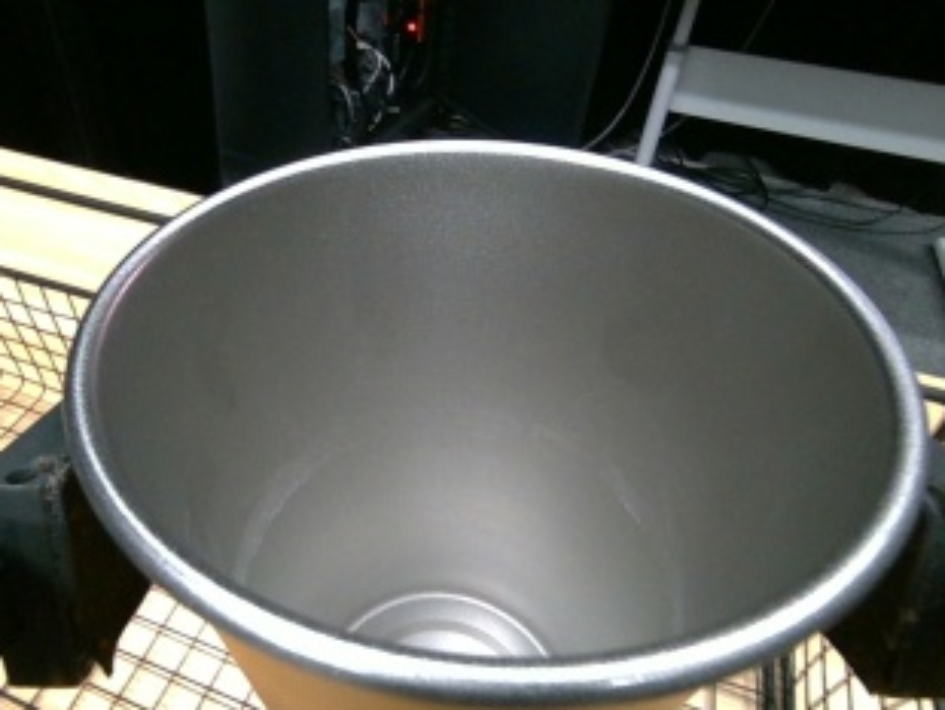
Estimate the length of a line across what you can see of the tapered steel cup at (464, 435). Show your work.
Actual span ≈ 7.7 cm
Edges: (68, 435), (925, 435)
Apparent span = 925 − 68 = 857 px
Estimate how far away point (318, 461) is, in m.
0.12
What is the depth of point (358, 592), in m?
0.14
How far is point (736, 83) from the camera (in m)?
1.43
